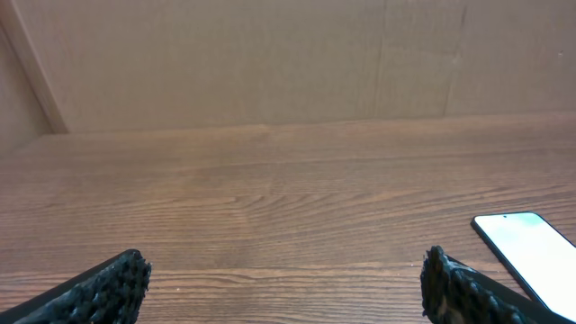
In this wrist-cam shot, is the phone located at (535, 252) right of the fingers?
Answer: yes
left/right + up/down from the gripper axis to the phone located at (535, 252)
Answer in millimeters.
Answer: right by 243 mm, down by 133 mm
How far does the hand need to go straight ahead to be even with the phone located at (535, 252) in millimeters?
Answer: 147 mm
